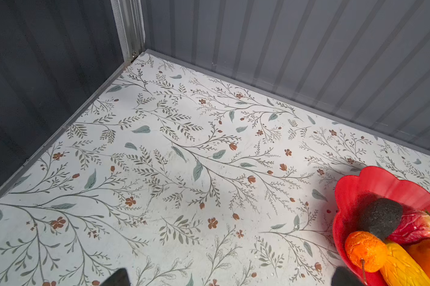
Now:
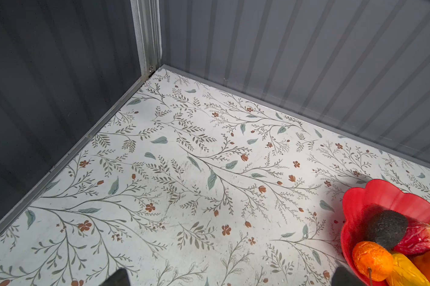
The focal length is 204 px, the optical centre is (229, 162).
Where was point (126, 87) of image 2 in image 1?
[107, 74]
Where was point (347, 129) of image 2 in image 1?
[342, 115]
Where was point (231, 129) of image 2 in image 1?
[219, 116]
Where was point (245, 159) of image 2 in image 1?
[234, 148]
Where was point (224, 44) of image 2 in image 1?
[211, 25]
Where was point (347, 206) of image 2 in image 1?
[340, 195]
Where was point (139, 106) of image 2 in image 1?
[119, 93]
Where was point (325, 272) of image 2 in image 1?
[317, 264]
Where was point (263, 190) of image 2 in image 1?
[253, 180]
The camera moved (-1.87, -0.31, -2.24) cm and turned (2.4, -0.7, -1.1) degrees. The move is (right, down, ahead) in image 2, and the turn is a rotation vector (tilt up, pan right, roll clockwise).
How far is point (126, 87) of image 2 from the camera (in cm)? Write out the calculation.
Match in image 1: (107, 74)
Lens distortion: small, but non-square pixels can throw off triangulation
Depth by eye: about 52.7 cm
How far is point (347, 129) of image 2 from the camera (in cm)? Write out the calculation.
Match in image 1: (342, 115)
Lens distortion: small
Corrected for the turn = (342, 115) rotated by (-2.4, 0.7, 1.1) degrees = (345, 126)
Shift in y = 126 - 129 = -3 px, too small to triangulate
Depth by eye: about 57.3 cm
